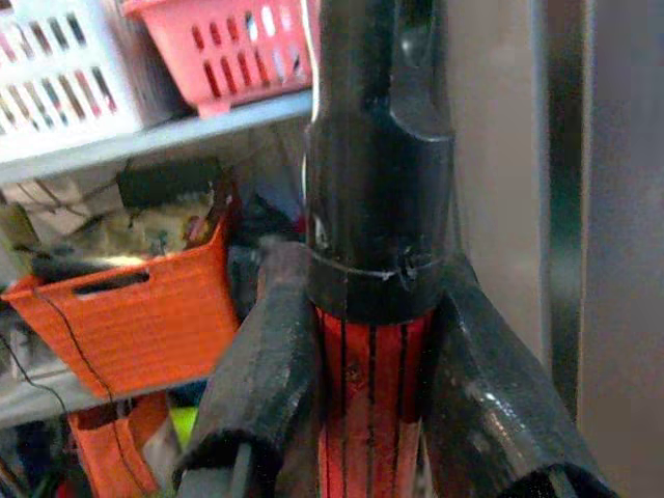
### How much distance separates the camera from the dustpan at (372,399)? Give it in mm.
73 millimeters

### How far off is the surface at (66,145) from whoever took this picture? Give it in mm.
524 millimeters

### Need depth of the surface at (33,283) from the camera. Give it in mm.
602 millimeters

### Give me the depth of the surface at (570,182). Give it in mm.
354 millimeters

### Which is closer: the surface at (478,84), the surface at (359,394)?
the surface at (359,394)

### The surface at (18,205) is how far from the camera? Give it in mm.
801 millimeters

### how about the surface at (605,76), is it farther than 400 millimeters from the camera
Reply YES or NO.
NO

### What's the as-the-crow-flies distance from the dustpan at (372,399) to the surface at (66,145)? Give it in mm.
587 millimeters

